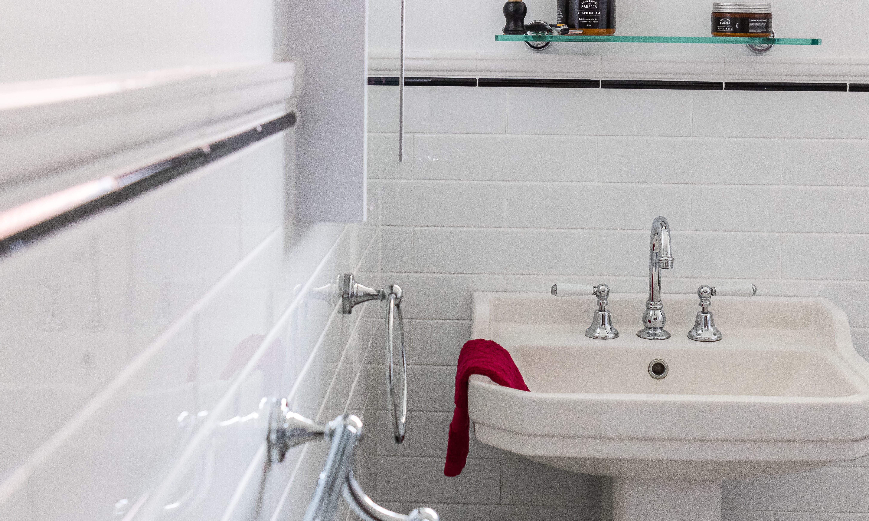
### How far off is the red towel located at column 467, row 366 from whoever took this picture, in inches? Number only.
66

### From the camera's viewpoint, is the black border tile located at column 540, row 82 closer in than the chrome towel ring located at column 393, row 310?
No

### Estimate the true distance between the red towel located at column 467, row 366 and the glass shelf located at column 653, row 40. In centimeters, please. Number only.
59

